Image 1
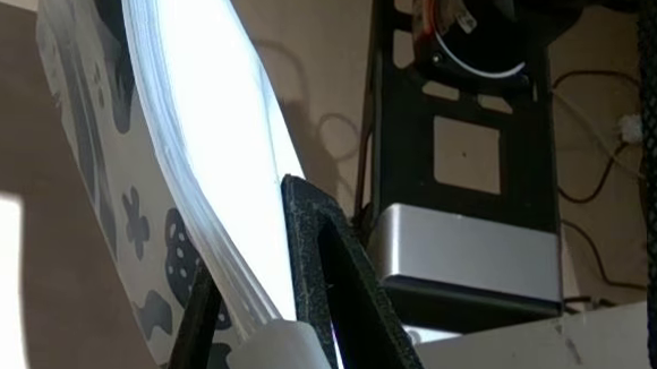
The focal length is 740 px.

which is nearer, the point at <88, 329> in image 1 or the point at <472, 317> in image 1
The point at <88, 329> in image 1 is closest.
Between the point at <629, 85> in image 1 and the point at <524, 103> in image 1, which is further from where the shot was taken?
My answer is the point at <629, 85> in image 1.
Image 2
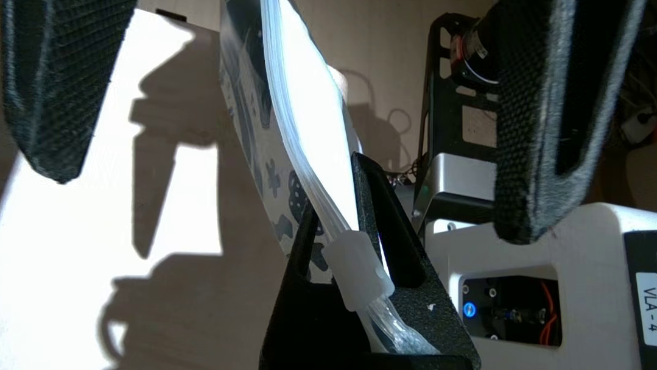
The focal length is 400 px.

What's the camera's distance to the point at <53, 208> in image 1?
Approximately 27.4 cm.
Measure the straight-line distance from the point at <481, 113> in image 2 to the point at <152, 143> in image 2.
I'd say 43.7 cm.
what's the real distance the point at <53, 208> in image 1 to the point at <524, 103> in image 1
Estimated: 41.9 cm.
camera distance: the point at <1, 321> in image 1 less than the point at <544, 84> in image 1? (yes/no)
Yes.
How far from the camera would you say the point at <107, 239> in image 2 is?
I'd say 23.2 cm.
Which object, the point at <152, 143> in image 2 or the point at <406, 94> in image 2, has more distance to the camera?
I'd go with the point at <406, 94> in image 2.
